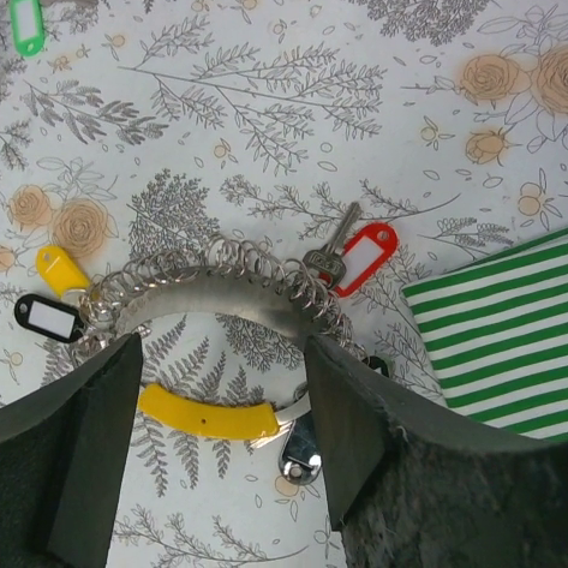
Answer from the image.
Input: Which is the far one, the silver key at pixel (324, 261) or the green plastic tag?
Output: green plastic tag
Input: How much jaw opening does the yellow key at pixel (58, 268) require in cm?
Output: 2.1
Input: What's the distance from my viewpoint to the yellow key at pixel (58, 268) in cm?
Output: 28.7
